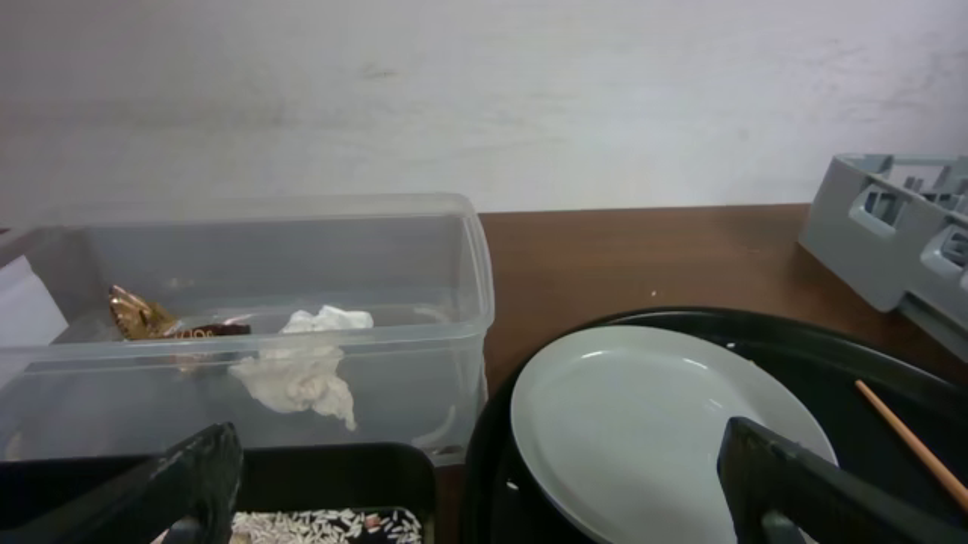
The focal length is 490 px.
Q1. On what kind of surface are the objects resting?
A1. A brown, wood-like tabletop.

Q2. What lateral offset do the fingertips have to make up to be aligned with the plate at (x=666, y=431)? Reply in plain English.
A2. 0.118 meters to the right or so.

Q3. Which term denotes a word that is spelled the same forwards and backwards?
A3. A palindrome.

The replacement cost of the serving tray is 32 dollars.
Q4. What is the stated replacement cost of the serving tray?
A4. The stated replacement cost of the serving tray is 32 dollars.

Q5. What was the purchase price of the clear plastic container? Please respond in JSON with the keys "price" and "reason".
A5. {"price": null, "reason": "The price cannot be determined from the photo."}

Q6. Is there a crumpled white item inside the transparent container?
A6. Yes, there is.

